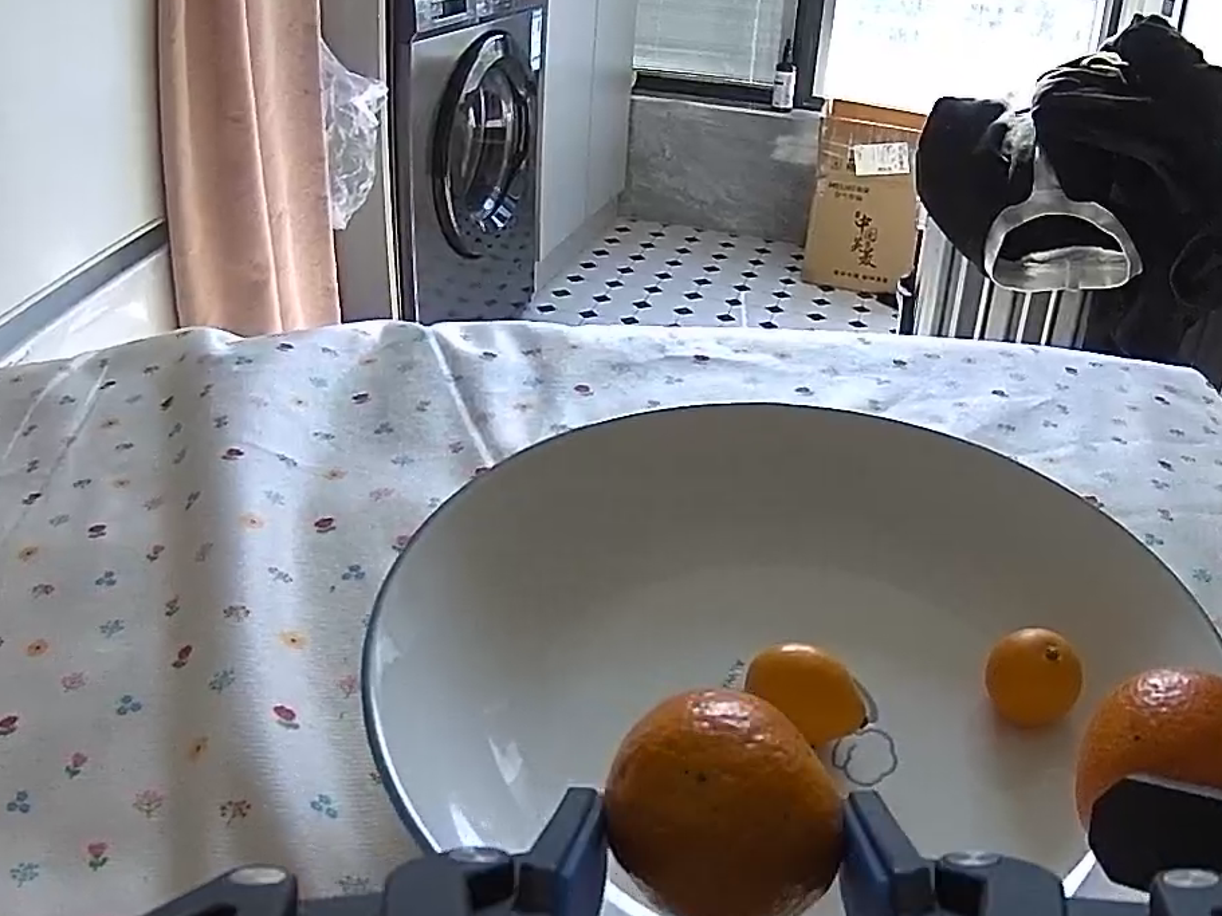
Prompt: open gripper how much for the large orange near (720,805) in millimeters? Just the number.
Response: 36

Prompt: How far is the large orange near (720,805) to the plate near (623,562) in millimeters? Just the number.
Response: 141

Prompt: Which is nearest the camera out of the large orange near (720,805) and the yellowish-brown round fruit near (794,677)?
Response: large orange

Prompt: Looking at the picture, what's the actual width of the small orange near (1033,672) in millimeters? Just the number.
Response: 25

